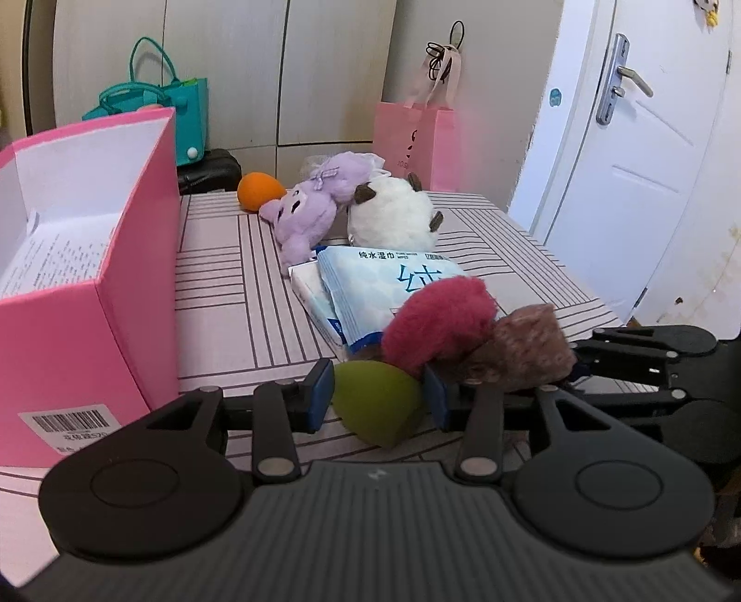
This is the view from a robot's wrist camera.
<question>The green teardrop sponge is the target. Does the pink box near (91, 199) need to go farther from the camera or closer to it to reach it? Answer with one word.</question>
<answer>closer</answer>
<question>With respect to the purple plush near (302, 216), is the pink box near (91, 199) on the right or the left as seen in the photo?</question>
<answer>left</answer>
<question>When the pink box near (91, 199) is the comparison point, does the fuzzy pink puff sit closer to the camera or farther from it?</question>
<answer>closer</answer>
<question>The fuzzy pink puff is where the purple plush near (302, 216) has to end up. Which way does it move, left or right?</question>
<answer>right</answer>
<question>On the screen, to get to the fuzzy pink puff, which vertical direction does the orange ball need to take?</question>
<answer>down</answer>
<question>Is the fuzzy pink puff too wide to go between the gripper's fingers at their full opening of 0.05 metres? True or false?</question>
<answer>false</answer>
<question>Would moving the orange ball left or right bring it to the horizontal centre of the image?</question>
<answer>right</answer>
